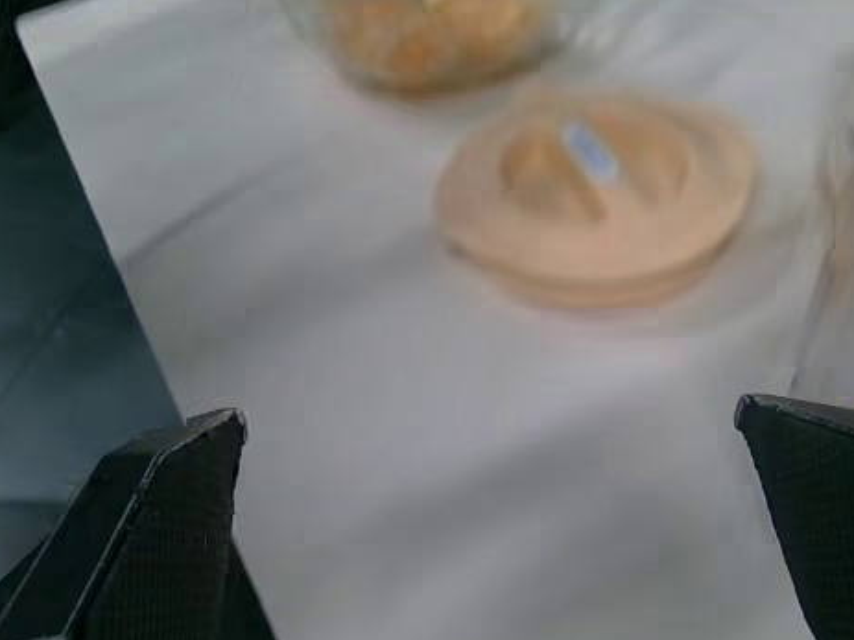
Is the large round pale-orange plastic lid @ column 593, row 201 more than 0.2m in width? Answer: no
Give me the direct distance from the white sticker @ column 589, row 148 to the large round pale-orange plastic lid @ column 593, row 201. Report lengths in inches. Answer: 1.3
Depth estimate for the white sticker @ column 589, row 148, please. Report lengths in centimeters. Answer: 32.1
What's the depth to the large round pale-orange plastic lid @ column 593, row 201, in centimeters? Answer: 30.5
